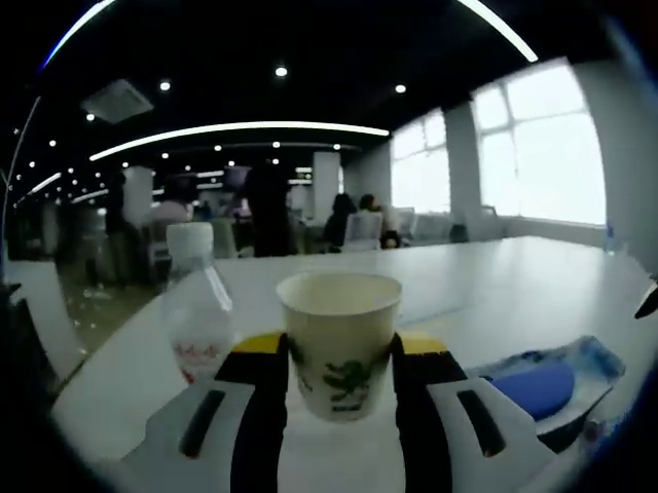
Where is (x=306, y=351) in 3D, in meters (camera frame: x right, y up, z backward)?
(-0.013, -0.049, -0.087)

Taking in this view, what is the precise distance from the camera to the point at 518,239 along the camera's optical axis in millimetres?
1206

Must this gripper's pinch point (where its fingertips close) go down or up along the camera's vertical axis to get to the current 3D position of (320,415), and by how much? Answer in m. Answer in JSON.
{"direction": "down", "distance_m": 0.050}

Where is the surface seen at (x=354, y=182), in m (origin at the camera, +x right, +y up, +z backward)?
(0.479, 1.670, -6.056)

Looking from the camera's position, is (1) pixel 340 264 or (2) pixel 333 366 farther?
(1) pixel 340 264

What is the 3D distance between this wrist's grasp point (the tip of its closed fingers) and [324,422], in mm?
108

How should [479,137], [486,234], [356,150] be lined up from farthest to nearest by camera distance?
[356,150] > [479,137] > [486,234]

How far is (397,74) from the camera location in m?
2.402

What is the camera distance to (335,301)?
0.434ft

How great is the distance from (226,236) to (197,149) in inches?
144.72

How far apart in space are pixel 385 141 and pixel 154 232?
4.711m

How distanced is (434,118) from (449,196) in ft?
4.571

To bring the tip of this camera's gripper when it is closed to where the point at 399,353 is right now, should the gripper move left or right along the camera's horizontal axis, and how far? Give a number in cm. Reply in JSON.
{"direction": "right", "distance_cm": 3.0}

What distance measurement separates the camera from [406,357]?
78 mm

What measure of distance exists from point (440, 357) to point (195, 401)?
0.095 m

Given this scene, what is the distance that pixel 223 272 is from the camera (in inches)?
24.00

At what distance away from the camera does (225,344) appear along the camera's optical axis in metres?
0.110

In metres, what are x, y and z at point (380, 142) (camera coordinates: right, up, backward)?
(1.030, 2.335, -4.723)

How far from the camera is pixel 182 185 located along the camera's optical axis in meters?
2.407

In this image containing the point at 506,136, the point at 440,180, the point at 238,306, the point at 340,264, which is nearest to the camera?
the point at 238,306

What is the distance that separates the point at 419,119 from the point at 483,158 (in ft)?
5.305

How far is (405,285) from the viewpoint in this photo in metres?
0.504

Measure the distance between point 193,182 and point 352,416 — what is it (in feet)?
10.876

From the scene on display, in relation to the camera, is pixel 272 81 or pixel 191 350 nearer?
pixel 191 350

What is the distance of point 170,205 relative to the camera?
6.535 ft

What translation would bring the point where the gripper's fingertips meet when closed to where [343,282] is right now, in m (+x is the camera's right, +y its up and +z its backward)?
(0.007, 0.024, -0.013)
